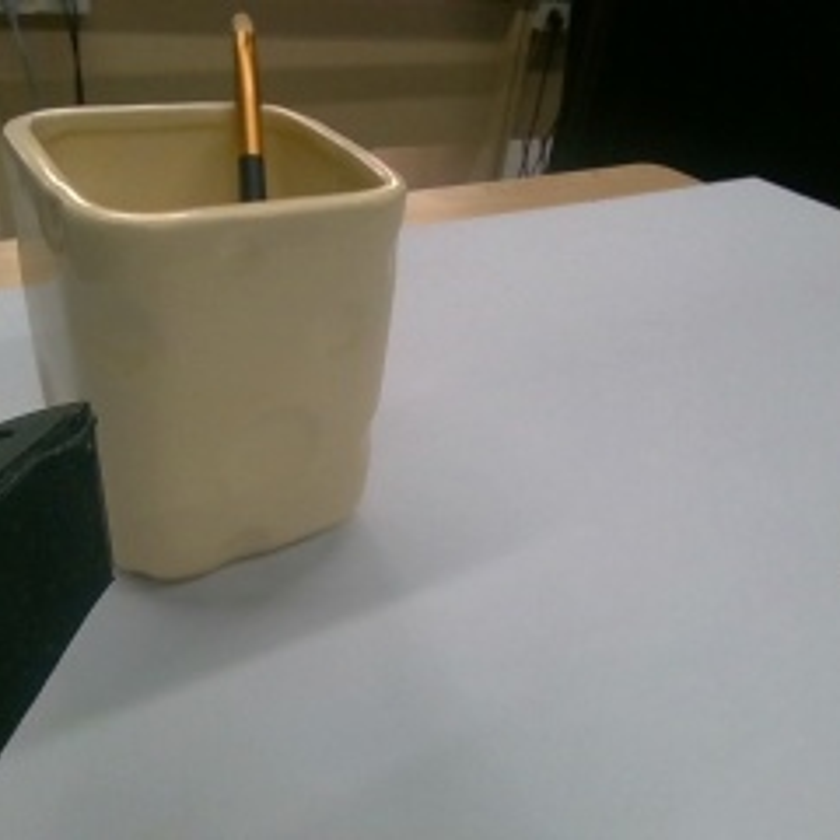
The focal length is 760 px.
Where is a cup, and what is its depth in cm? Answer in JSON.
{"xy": [204, 330], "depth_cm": 16.9}
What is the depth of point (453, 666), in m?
0.208
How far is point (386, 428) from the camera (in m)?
0.293
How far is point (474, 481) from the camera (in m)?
0.274
